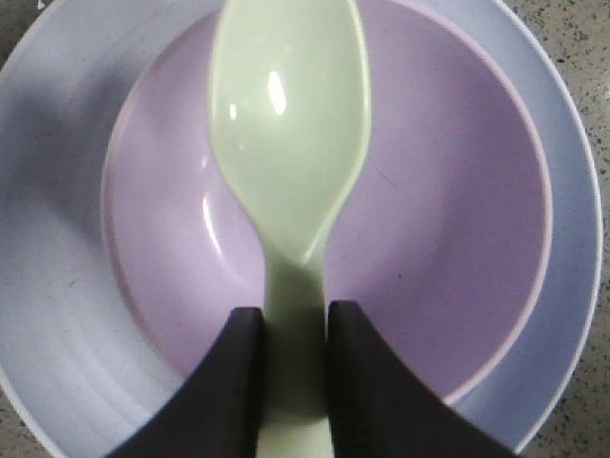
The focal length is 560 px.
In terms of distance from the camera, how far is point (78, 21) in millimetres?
194

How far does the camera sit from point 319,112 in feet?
0.427

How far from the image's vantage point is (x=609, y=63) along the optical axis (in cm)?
25.1

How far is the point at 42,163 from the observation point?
19.3 cm

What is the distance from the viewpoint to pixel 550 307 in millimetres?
213

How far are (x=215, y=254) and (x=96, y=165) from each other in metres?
0.054

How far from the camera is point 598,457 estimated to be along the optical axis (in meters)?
0.234

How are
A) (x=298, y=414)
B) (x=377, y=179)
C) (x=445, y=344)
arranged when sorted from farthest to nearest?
(x=377, y=179) > (x=445, y=344) > (x=298, y=414)

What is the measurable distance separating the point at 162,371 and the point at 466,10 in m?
0.180

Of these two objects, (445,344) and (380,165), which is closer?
(445,344)

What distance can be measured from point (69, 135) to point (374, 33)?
11.4cm

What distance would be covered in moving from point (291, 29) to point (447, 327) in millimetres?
107

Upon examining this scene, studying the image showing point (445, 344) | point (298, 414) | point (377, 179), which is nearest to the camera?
point (298, 414)

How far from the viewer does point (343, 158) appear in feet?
0.418

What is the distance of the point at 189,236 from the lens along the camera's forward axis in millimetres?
202

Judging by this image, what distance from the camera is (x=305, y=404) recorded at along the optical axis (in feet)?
0.347

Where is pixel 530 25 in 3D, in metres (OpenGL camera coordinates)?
(0.100, 0.090, -0.247)

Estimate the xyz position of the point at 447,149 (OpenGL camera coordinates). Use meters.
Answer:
(0.051, 0.029, -0.202)

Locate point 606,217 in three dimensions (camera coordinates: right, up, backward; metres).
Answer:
(0.129, 0.005, -0.244)

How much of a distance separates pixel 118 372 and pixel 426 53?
151 millimetres

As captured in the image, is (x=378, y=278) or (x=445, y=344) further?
(x=378, y=278)

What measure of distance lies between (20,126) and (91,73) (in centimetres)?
3.1

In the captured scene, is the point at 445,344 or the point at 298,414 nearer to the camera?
the point at 298,414
